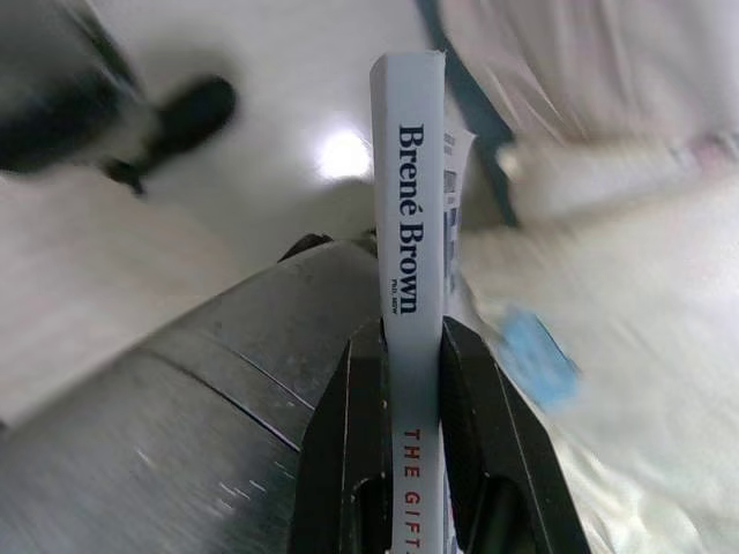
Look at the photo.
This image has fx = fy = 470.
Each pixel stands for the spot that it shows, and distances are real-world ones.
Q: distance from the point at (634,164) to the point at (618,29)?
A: 6.9 cm
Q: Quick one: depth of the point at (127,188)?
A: 60.2 cm
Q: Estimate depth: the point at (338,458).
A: 6.7 cm
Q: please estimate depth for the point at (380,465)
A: 6.6 cm
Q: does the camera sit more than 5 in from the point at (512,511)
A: nope
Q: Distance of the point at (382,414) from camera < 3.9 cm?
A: nope
